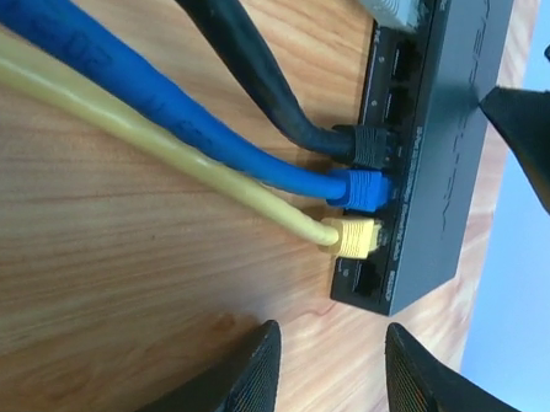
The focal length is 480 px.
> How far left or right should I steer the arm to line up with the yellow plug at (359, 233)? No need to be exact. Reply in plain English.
Lining my fingers up with the yellow plug at (359, 233) takes a sideways move of 1 centimetre to the right.
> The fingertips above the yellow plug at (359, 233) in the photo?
No.
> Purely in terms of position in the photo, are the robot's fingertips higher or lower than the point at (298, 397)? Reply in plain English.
The robot's fingertips are higher in the photo.
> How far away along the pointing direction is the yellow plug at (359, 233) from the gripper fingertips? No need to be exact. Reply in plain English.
The gripper's remaining advance to be level with the yellow plug at (359, 233) is 3 centimetres.
